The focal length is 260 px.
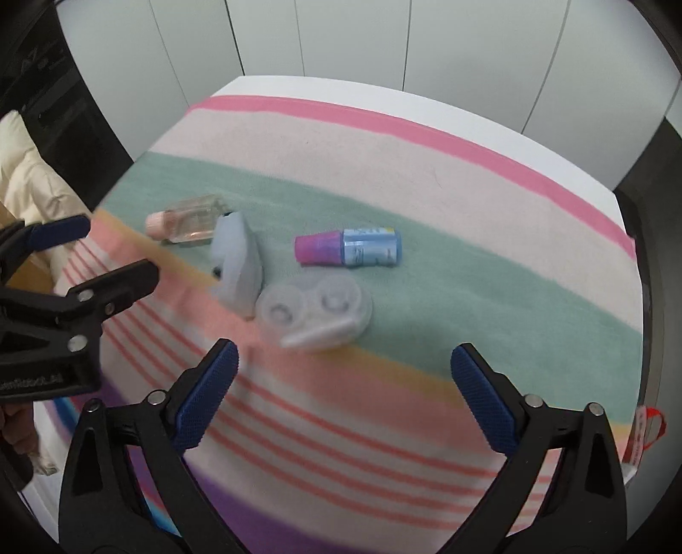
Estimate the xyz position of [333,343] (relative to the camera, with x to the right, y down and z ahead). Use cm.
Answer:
(-0.4, 3.7, 12.5)

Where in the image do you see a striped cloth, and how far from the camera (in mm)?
(469,298), 136 mm

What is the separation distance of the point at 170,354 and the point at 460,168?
241mm

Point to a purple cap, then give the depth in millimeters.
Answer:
(319, 249), 137 millimeters

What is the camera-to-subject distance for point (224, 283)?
112 mm

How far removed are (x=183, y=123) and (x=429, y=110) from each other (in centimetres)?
27.7

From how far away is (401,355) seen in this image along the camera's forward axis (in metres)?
0.12

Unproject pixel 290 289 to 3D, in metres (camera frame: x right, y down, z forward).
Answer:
(-0.026, 0.010, 0.132)

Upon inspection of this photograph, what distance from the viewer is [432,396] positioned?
4.54 inches

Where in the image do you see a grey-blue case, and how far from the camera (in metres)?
(237, 260), 0.116 metres

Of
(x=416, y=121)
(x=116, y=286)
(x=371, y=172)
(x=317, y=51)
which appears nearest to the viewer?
(x=116, y=286)

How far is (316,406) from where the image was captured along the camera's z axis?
11.6 centimetres

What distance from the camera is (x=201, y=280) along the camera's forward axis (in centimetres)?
14.8

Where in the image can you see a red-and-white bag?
[644, 435]

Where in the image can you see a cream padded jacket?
[26, 183]

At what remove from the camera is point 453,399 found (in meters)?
0.11

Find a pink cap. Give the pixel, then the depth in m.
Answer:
(156, 225), 0.144 m

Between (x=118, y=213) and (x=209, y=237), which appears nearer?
(x=209, y=237)

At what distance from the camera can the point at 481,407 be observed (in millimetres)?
75

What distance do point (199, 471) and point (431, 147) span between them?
279 mm

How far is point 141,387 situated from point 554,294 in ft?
0.91

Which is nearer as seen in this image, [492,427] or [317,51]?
[492,427]

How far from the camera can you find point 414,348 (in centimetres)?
12.7
